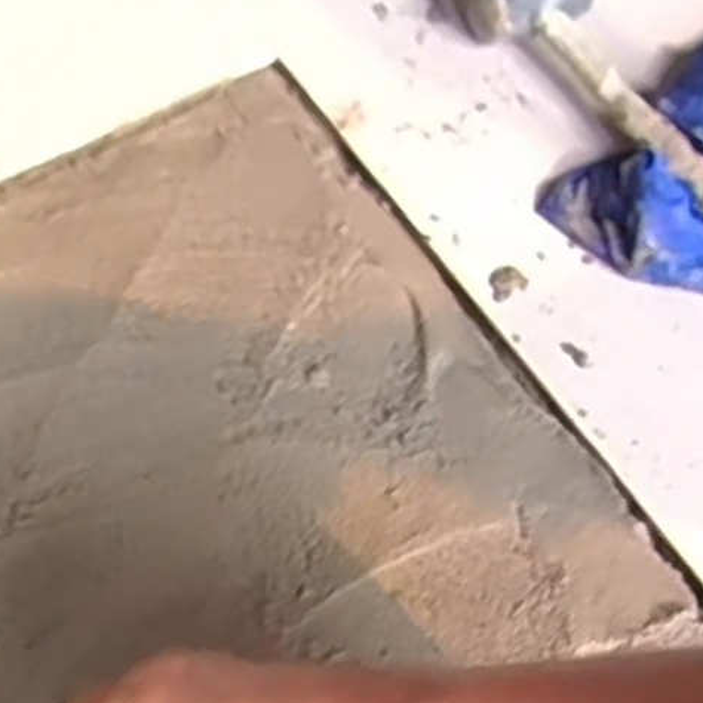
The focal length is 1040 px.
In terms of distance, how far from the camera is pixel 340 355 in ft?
2.373

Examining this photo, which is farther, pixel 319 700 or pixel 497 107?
pixel 497 107

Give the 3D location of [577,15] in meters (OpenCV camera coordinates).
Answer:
(0.168, -0.250, 0.839)

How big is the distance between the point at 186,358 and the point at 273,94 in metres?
0.246

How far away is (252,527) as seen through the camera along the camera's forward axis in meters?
0.648

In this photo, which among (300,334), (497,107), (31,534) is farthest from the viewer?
(497,107)

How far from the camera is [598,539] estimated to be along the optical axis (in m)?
0.663

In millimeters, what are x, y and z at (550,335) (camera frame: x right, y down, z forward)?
(134, -9, 728)

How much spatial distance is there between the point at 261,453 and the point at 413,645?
0.159 meters

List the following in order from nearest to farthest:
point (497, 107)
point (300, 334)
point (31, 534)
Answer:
1. point (31, 534)
2. point (300, 334)
3. point (497, 107)

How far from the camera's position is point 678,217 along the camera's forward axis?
747 mm

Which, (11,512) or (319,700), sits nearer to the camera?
(319,700)

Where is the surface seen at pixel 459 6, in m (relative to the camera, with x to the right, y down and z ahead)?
(0.083, -0.272, 0.876)

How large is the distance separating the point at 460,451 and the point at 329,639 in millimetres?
156

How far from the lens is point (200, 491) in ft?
2.170

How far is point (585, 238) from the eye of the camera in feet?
2.513

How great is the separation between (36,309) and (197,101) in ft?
0.725

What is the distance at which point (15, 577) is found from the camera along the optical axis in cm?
62.1

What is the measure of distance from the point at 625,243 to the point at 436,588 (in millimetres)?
273

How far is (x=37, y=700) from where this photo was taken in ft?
1.903

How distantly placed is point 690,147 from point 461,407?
0.247 metres

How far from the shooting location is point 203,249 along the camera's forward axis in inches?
29.77

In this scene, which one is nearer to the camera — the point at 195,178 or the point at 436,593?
the point at 436,593
